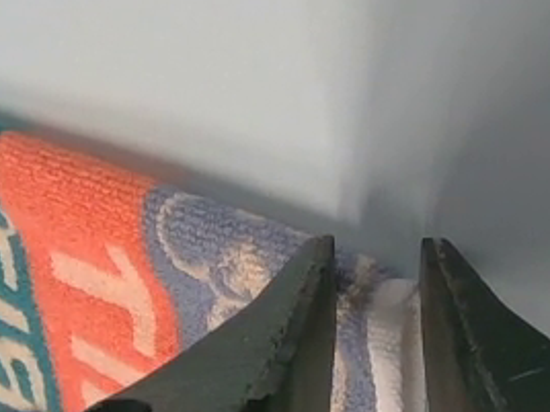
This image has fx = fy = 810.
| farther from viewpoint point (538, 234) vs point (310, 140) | Point (310, 140). |
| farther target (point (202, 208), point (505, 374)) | Point (202, 208). |
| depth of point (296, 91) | 16.7 cm. |
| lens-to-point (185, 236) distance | 19.3 cm. |
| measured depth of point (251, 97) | 17.6 cm. |
